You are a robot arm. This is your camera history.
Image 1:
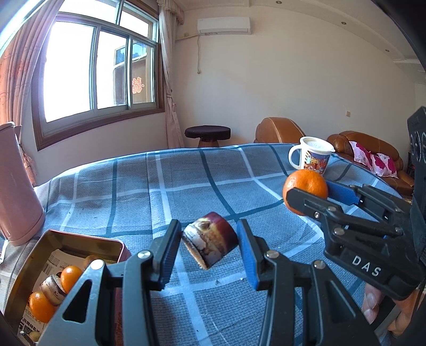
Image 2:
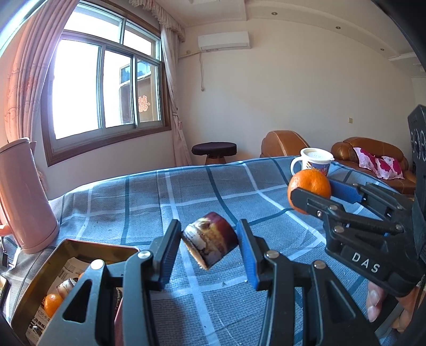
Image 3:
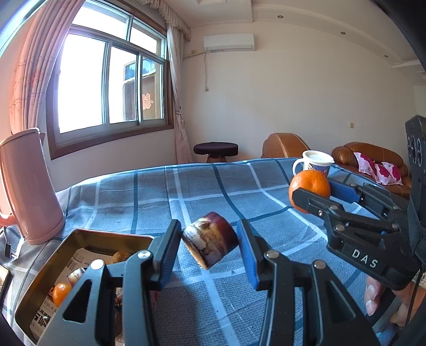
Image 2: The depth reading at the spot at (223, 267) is 19.6 cm.
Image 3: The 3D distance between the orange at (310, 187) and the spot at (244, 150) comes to 243.8 cm.
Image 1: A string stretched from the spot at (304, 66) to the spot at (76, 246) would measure 287.0 cm.
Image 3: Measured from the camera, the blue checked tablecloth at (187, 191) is 38.1 cm away.
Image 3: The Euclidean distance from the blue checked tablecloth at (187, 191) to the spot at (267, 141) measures 170.7 cm.
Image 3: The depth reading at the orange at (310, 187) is 13.9 cm.
